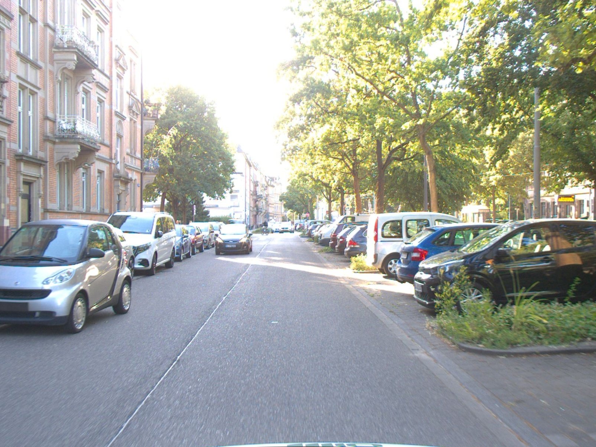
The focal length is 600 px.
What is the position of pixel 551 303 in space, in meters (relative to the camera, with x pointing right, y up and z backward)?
(3.52, -1.05, -8.34)

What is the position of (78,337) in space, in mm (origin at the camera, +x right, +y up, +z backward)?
(-3024, -1492, -8320)

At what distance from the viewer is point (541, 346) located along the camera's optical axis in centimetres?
698

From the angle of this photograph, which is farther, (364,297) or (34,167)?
(34,167)

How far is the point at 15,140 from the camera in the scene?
72.0 ft

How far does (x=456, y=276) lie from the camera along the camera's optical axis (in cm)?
886

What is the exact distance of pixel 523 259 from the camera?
952 cm

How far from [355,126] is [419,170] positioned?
2198 cm

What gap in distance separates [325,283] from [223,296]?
3.82m

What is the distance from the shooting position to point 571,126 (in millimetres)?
24273

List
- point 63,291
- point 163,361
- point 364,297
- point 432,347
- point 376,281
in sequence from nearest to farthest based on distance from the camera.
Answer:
point 163,361
point 432,347
point 63,291
point 364,297
point 376,281

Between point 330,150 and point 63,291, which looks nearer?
point 63,291

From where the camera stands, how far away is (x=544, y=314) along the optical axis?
7.42 metres

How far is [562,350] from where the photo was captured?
22.5 feet

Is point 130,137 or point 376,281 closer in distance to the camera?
point 376,281

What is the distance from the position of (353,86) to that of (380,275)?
8613mm

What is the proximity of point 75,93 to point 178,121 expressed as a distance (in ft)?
83.1

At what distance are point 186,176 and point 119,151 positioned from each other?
2313 centimetres

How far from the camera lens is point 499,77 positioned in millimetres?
17258

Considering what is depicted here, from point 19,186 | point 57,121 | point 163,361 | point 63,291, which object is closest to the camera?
point 163,361

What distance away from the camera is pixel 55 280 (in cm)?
843

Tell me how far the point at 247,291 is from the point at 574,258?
695 cm

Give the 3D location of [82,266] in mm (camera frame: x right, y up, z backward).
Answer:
(-3110, -590, -8733)
